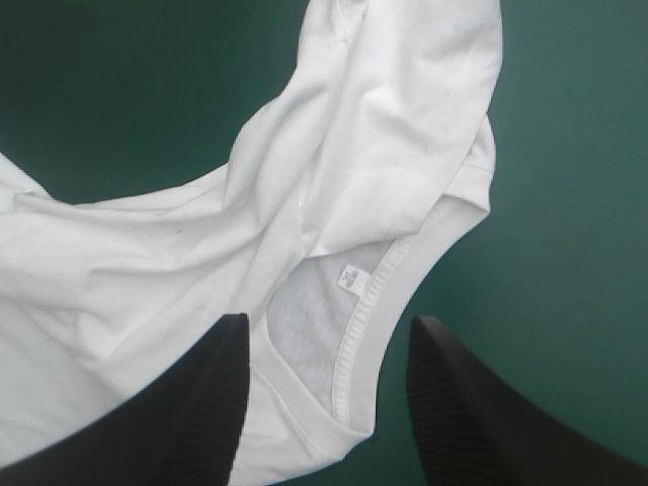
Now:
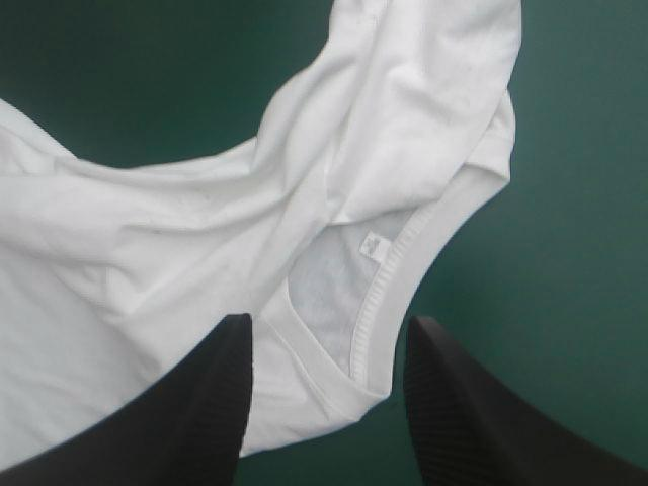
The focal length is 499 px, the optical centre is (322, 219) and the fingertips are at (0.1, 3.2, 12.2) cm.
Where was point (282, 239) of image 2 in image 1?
[259, 276]
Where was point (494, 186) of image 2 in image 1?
[474, 218]
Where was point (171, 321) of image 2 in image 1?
[148, 364]
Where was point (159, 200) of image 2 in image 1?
[129, 239]
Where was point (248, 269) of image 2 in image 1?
[224, 308]
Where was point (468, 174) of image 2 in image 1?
[447, 205]
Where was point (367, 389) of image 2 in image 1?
[349, 427]
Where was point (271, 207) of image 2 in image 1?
[246, 243]
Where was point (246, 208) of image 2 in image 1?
[219, 245]
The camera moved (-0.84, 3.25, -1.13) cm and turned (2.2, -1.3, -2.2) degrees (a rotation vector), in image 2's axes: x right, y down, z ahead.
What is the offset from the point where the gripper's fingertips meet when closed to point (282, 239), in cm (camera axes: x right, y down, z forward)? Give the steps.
In image 1: (259, 276)
Lens distortion: small
Without the rotation = (259, 276) rotated by (-2.2, 1.3, 2.2) degrees = (268, 293)
Shift in y = 293 - 239 = 54 px
Pixels from centre = 293 - 219 = 74 px
Depth = (focal length * move down - pixels from centre * move ahead) / shift = (499 * 3.25 - 74 * (-1.13)) / 54 = (1621.75 - (-83.62)) / 54 = 1705.37 / 54 = 31.6 cm
Right of the camera = (x - centre x) * depth / focal length = (282 - 322) * 31.6 / 499 = -2.5 cm
Down from the camera = (y - centre y) * depth / focal length = (239 - 219) * 31.6 / 499 = 1.3 cm
Offset = (right, down, depth) - fingertips = (-2.5, 1.3, 31.6) - (0.1, 3.2, 12.2) = (-2.6, -1.9, 19.4) cm
Between the fingers? no
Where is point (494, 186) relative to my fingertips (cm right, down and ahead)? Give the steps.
In image 1: (474, 218)
Lens distortion: small
Without the rotation = (474, 218) rotated by (-2.2, 1.3, 2.2) degrees = (486, 243)
Shift in y = 243 - 186 = 57 px
Pixels from centre = 243 - 219 = 24 px
Depth = (focal length * move down - pixels from centre * move ahead) / shift = (499 * 3.25 - 24 * (-1.13)) / 57 = (1621.75 - (-27.12)) / 57 = 1648.87 / 57 = 28.9 cm
Right of the camera = (x - centre x) * depth / focal length = (494 - 322) * 28.9 / 499 = 10.0 cm
Down from the camera = (y - centre y) * depth / focal length = (186 - 219) * 28.9 / 499 = -1.9 cm
Offset = (right, down, depth) - fingertips = (10.0, -1.9, 28.9) - (0.1, 3.2, 12.2) = (9.9, -5.1, 16.7) cm
Between the fingers? no
